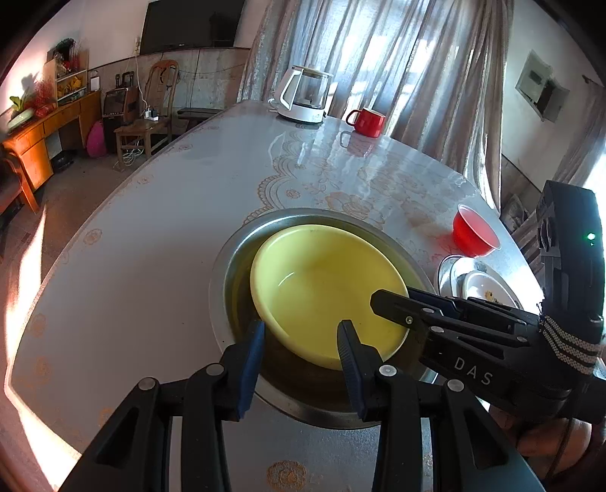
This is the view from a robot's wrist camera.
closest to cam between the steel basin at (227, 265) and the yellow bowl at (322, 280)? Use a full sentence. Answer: Looking at the steel basin at (227, 265) and the yellow bowl at (322, 280), what sits nearer the lens is the steel basin.
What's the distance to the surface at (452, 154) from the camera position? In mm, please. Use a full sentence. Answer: Relative to the camera, the surface at (452, 154) sits at a depth of 1407 millimeters.
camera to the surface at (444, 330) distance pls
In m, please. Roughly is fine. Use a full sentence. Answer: The surface at (444, 330) appears at a camera distance of 0.10 meters.
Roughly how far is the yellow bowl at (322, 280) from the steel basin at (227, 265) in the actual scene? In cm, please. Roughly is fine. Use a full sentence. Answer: Taking depth into account, the yellow bowl at (322, 280) and the steel basin at (227, 265) are 8 centimeters apart.
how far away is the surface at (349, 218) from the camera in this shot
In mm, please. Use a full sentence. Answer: The camera is separated from the surface at (349, 218) by 213 millimeters.
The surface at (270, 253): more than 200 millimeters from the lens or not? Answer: No
